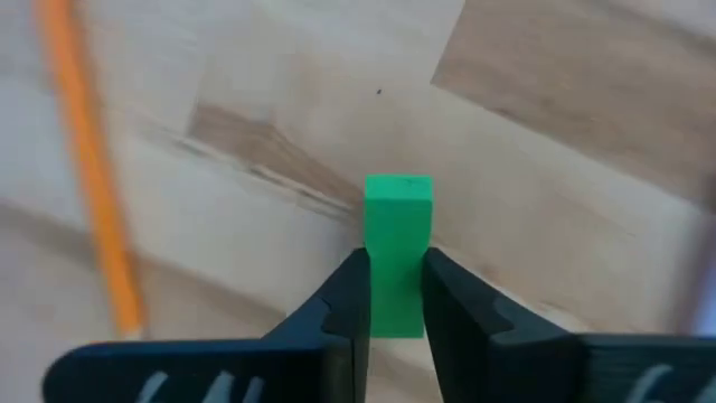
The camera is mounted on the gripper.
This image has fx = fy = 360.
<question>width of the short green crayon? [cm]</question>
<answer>It measures about 1.5 cm.</answer>
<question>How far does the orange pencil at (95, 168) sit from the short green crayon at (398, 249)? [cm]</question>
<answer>About 10.3 cm.</answer>
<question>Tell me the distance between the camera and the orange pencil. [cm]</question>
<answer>11.9 cm, roughly.</answer>
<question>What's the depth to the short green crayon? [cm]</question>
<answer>10.1 cm.</answer>
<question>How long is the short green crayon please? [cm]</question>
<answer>It's about 4.8 cm long.</answer>
